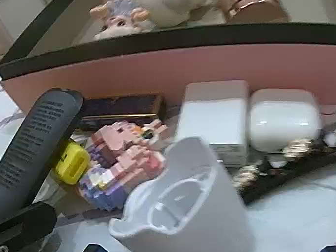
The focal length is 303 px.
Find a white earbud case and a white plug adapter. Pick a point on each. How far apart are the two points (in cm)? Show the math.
White earbud case: at (283, 121), depth ≈ 16.2 cm
White plug adapter: at (188, 221), depth ≈ 10.5 cm
Difference in the image plane ≈ 6.6 cm
Depth difference = 16.2 - 10.5 = 5.7 cm
Total distance = sqrt(difference in the image plane^2 + depth difference^2) = sqrt(6.6^2 + 5.7^2) = 8.7 cm
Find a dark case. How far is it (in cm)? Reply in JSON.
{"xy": [124, 107], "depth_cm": 19.6}
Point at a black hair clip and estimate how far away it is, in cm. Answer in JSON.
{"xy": [314, 153], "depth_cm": 14.8}
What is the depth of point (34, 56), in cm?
17.8
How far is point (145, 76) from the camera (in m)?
0.187
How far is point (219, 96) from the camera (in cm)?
17.7
